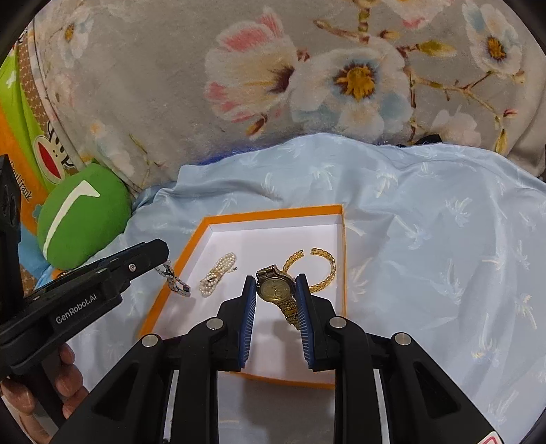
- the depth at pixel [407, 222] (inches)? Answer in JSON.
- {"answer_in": 8.9}
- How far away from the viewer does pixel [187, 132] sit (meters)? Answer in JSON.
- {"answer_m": 0.397}
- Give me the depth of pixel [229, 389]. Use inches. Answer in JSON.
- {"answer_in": 5.8}
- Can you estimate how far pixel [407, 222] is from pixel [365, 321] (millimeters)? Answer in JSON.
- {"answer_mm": 134}
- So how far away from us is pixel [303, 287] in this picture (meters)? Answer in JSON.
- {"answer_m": 0.105}
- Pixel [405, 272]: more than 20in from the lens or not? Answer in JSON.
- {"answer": false}
